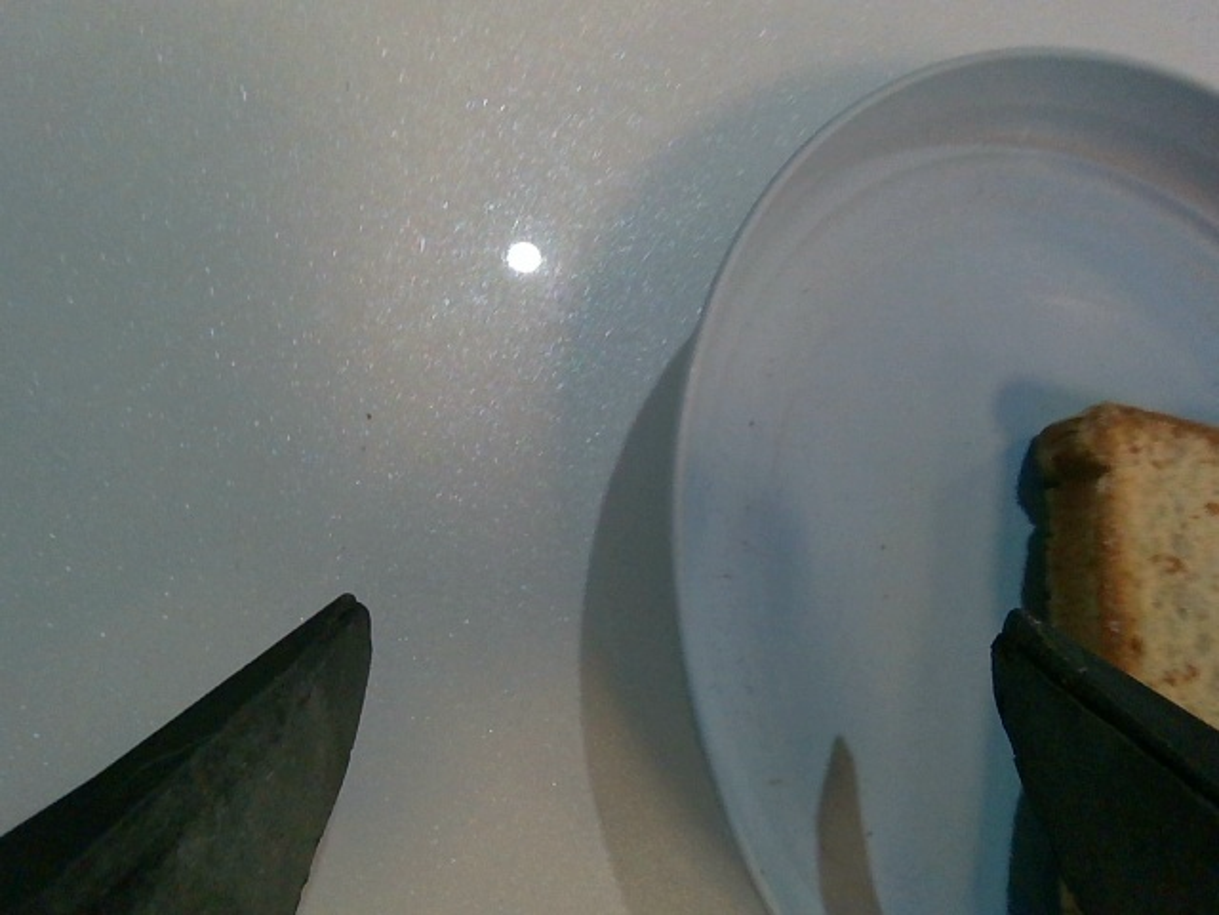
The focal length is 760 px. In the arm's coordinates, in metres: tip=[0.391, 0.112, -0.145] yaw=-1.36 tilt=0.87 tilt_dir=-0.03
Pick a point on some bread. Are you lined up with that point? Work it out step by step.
Bread: pixel (1143, 553)
Where the gripper would land if lowered vertically: (596, 648)
Gap right in the image ≈ 0.089 m
Gap up in the image ≈ 0.017 m
Image right, in the arm's axes = (cos(yaw), sin(yaw)) = (cos(-1.36), sin(-1.36)) = (0.209, -0.978)
Image up, in the arm's axes = (-sin(yaw), cos(yaw)) = (0.978, 0.209)
Move = gap right × image right + gap up × image up = 0.089 × (0.209, -0.978) + 0.017 × (0.978, 0.209) = (0.035, -0.083) m
Target = tip + move = (0.391, 0.112) + (0.035, -0.083) = (0.426, 0.029) m
Length of the move = √(0.035² + (-0.083)²) = 0.090 m
Lined up (within 0.02 m)? 0.090 ≥ 0.02, so no
